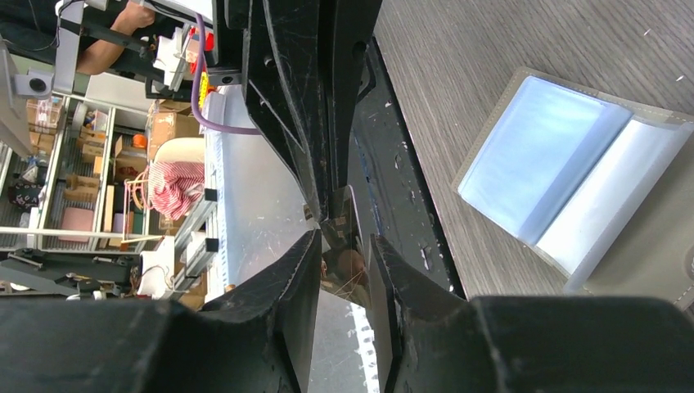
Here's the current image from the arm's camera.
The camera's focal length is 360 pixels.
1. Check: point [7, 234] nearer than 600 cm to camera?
Yes.
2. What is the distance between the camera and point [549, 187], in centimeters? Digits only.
21.8
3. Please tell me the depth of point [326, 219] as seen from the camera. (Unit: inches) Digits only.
6.8
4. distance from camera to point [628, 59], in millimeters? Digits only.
208
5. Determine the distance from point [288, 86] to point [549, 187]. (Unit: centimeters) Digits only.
17.0
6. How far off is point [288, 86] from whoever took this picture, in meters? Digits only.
0.147
